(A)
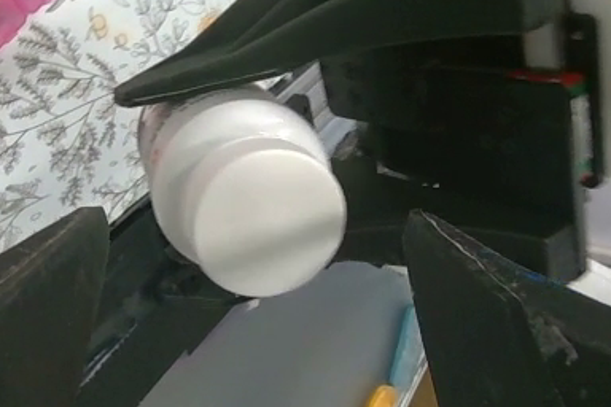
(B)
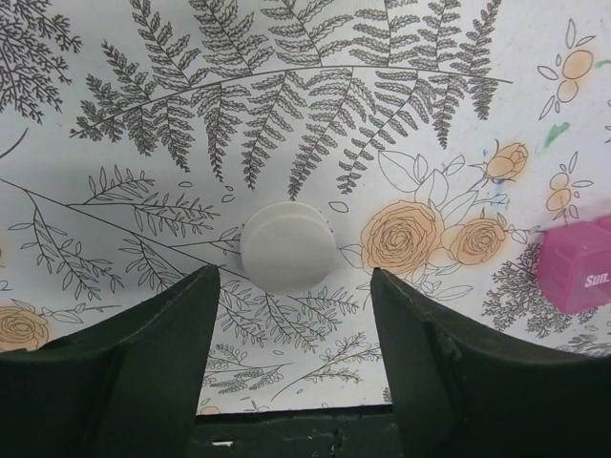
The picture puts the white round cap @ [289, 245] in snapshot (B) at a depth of 0.151 metres.
